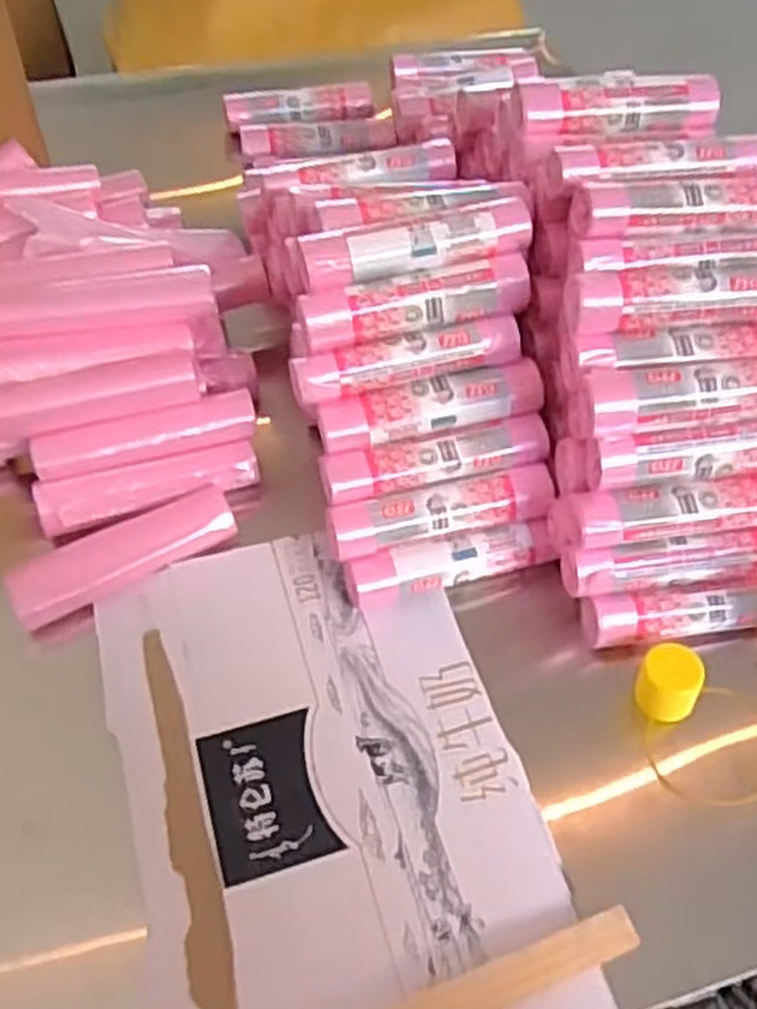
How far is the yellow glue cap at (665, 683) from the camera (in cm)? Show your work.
Endpoints: (669, 642), (669, 725)
Actual size ~ 4.1 cm
Size in pixels = 725 - 642 = 83 px
Focal length ~ 890 px
Distance from the camera = focal length * actual size / size in pixels = 890 * 4.1 / 83 = 44.0 cm
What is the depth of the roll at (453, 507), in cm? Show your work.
Endpoints: (328, 535), (554, 489)
Actual size ~ 12.1 cm
Size in pixels = sqrt((554 - 328)**2 + (535 - 489)**2) = 231 px
Distance from the camera = focal length * actual size / size in pixels = 890 * 12.1 / 231 = 46.6 cm
